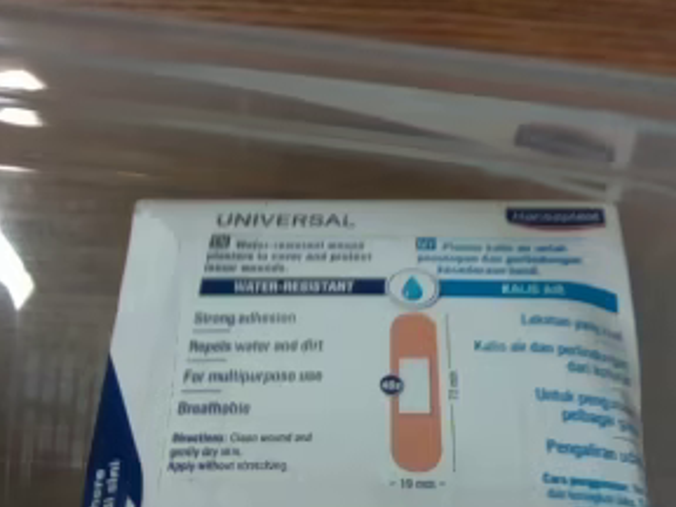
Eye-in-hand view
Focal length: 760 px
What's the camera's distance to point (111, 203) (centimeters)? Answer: 17.4 cm.
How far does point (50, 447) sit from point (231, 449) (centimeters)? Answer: 9.6 cm.
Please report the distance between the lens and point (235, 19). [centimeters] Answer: 17.3 cm.
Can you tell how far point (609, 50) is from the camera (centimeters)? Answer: 16.9 cm.
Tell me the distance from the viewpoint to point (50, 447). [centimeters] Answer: 17.4 cm.
